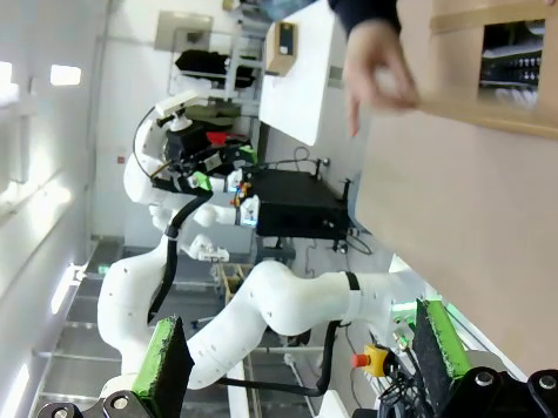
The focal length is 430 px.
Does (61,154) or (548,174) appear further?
(61,154)

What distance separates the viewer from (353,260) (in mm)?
2930

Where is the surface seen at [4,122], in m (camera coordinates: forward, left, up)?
(2.541, 1.925, 0.617)

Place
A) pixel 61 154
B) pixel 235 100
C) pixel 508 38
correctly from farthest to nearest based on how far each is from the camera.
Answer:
pixel 235 100 → pixel 61 154 → pixel 508 38

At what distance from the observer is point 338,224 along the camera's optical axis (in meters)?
2.845

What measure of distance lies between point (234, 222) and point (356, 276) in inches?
75.96

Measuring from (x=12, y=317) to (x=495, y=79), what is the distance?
10.972 feet

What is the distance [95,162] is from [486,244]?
19.327 feet

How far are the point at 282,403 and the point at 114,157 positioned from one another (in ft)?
13.240

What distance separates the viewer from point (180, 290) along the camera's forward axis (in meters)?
5.135

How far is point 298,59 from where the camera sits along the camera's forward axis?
5.962ft

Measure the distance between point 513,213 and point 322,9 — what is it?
1.293 meters

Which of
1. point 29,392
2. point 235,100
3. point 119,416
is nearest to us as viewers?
point 119,416

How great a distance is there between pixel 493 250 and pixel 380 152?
43.3cm

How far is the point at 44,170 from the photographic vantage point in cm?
350.8

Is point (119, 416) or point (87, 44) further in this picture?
point (87, 44)

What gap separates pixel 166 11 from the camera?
17.674 feet

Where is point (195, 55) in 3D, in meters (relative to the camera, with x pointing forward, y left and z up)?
(5.351, 1.099, 2.024)

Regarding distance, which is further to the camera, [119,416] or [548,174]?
[548,174]

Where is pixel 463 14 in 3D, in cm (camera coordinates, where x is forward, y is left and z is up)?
(49.8, -24.6, 26.2)

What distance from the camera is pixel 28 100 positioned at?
2975 mm

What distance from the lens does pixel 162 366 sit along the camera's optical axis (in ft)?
0.400

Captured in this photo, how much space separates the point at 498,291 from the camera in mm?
553
